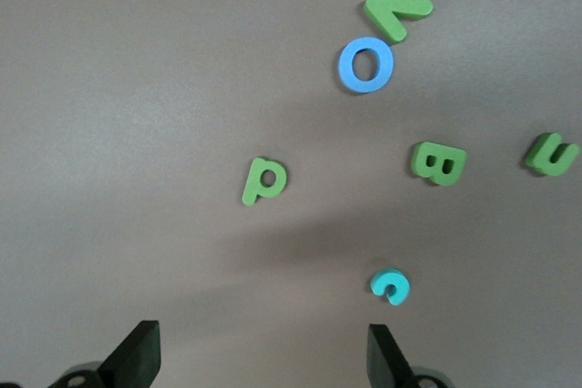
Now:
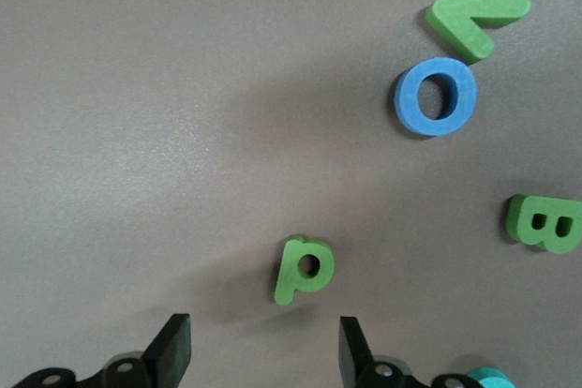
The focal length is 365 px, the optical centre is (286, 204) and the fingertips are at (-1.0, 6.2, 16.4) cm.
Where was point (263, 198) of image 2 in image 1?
[240, 127]
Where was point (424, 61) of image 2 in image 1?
[357, 39]
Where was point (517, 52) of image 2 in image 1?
[424, 40]
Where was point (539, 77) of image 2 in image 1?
[438, 59]
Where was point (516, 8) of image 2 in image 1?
[423, 8]
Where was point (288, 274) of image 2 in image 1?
[253, 183]
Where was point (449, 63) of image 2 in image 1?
[375, 42]
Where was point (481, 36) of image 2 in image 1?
[398, 25]
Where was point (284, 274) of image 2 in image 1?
[250, 182]
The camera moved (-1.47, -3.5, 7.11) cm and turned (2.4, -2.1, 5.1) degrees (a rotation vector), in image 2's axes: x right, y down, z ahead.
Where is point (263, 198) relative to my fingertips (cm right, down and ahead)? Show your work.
In image 1: (240, 127)
Lens distortion: small
Without the rotation = (240, 127) rotated by (-2.4, 2.1, -5.1) degrees = (248, 147)
Disparity in y = 147 - 198 = -51 px
Pixels from centre = 147 - 204 = -57 px
Depth = (focal length * move down - pixels from centre * move ahead) / disparity = (365 * (-3.5) - (-57) * 7.11) / (-51) = (-1277.5 - (-405.27)) / (-51) = -872.23 / (-51) = 17.1 cm
Right of the camera = (x - centre x) * depth / focal length = (263 - 286) * 17.1 / 365 = -1.1 cm
Down from the camera = (y - centre y) * depth / focal length = (198 - 204) * 17.1 / 365 = -0.3 cm
From the fingertips = (right, down, depth) - fingertips = (-1.1, -0.3, 17.1) - (-1.0, 6.2, 16.4) = (-0.1, -6.5, 0.7) cm
Between the fingers? no
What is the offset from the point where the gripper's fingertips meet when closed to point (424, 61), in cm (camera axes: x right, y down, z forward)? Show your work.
In image 1: (357, 39)
Lens distortion: small
Without the rotation = (357, 39) rotated by (-2.4, 2.1, -5.1) degrees = (355, 50)
Disparity in x = 355 - 424 = -69 px
Pixels from centre = 355 - 286 = 69 px
Depth = (focal length * move right - pixels from centre * move ahead) / disparity = (365 * (-1.47) - 69 * 7.11) / (-69) = (-536.55 - 490.59) / (-69) = -1027.14 / (-69) = 14.9 cm
Right of the camera = (x - centre x) * depth / focal length = (424 - 286) * 14.9 / 365 = 5.6 cm
Down from the camera = (y - centre y) * depth / focal length = (61 - 204) * 14.9 / 365 = -5.8 cm
From the fingertips = (right, down, depth) - fingertips = (5.6, -5.8, 14.9) - (-1.0, 6.2, 16.4) = (6.6, -12.0, -1.5) cm
Between the fingers? no
